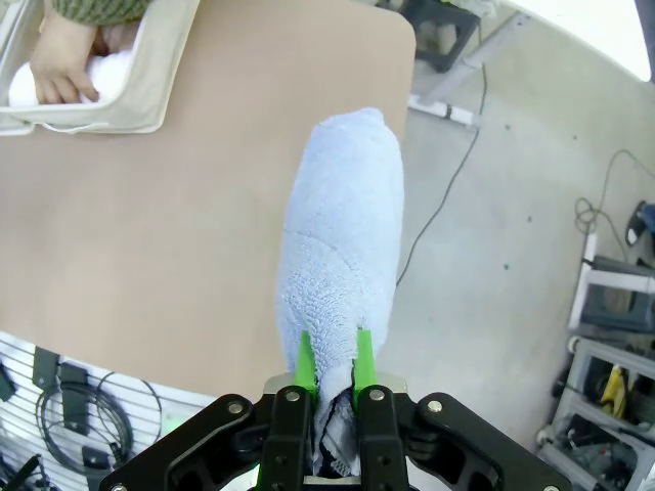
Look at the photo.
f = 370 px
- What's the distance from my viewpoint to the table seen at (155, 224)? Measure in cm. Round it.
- I'd estimate 45 centimetres.
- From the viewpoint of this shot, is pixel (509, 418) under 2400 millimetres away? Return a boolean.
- true
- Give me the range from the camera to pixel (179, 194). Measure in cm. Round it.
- Pixel (179, 194) sits about 46 centimetres away.
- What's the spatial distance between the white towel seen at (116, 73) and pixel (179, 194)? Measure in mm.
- 180 millimetres
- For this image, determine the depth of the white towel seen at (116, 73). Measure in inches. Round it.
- The camera is 14 inches from the white towel seen at (116, 73).
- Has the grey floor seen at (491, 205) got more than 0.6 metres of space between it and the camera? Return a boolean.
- true
